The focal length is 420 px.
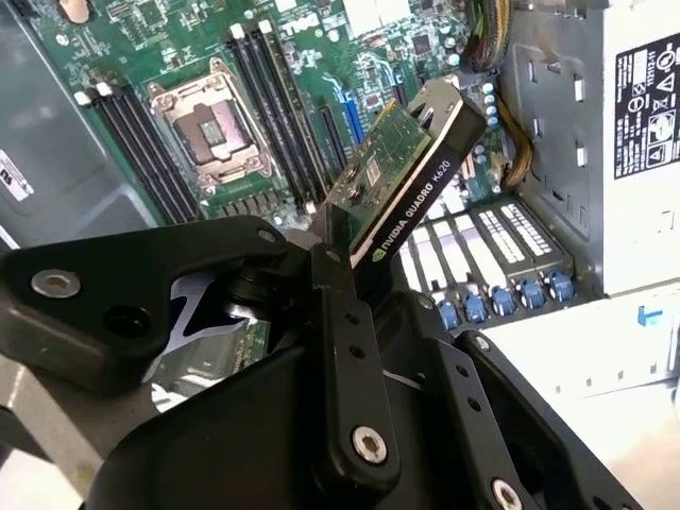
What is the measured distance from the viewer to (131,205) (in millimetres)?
376

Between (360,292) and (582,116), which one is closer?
(360,292)

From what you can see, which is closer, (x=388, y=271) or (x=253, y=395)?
(x=253, y=395)

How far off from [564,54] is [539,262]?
139mm

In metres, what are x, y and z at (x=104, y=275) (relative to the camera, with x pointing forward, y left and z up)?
(0.072, 0.040, -0.004)

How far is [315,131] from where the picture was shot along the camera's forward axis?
1.157 ft

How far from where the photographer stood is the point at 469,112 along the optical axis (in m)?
0.120

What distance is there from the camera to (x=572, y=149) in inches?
9.99

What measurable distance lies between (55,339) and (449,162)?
10.6cm

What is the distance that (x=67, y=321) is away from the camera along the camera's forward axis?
0.061 meters

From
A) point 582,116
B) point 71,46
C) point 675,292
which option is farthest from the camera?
point 71,46

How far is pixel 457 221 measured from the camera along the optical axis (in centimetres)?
38.2

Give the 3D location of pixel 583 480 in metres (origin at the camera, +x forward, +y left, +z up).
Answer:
(0.077, -0.045, -0.042)

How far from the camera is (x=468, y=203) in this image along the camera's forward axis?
1.271 ft

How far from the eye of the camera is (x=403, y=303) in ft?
0.402

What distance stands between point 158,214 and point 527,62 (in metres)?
0.330

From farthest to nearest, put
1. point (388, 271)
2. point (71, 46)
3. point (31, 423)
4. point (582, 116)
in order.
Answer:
point (71, 46), point (582, 116), point (388, 271), point (31, 423)

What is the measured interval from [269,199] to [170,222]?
100 millimetres

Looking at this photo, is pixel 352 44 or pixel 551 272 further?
pixel 352 44

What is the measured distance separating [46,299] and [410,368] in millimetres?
74

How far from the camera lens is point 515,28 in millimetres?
279

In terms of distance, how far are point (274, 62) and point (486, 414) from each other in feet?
1.019

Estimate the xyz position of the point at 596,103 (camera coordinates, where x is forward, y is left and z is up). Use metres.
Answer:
(0.213, -0.132, 0.077)
